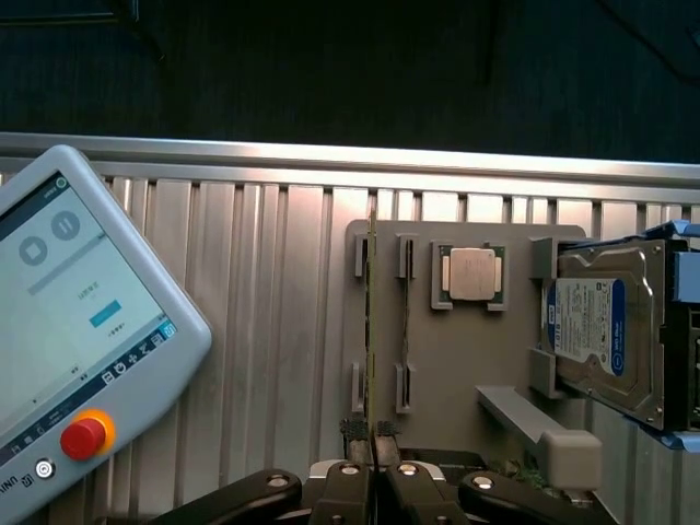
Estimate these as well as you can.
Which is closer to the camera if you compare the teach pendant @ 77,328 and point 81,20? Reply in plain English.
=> Looking at the teach pendant @ 77,328 and point 81,20, what sits nearer the lens is the teach pendant @ 77,328.
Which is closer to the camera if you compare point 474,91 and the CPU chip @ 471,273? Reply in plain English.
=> Looking at point 474,91 and the CPU chip @ 471,273, what sits nearer the lens is the CPU chip @ 471,273.
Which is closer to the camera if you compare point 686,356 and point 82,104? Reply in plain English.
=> Looking at point 686,356 and point 82,104, what sits nearer the lens is point 686,356.
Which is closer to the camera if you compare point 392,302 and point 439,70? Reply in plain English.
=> Looking at point 392,302 and point 439,70, what sits nearer the lens is point 392,302.
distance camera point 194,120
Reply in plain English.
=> Looking through the camera, point 194,120 is about 1.229 meters away.
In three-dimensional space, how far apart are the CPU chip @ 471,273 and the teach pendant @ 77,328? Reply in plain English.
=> The distance from the CPU chip @ 471,273 to the teach pendant @ 77,328 is 0.328 meters.
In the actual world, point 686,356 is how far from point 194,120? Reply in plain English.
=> Between point 686,356 and point 194,120, the distance is 1.272 meters.
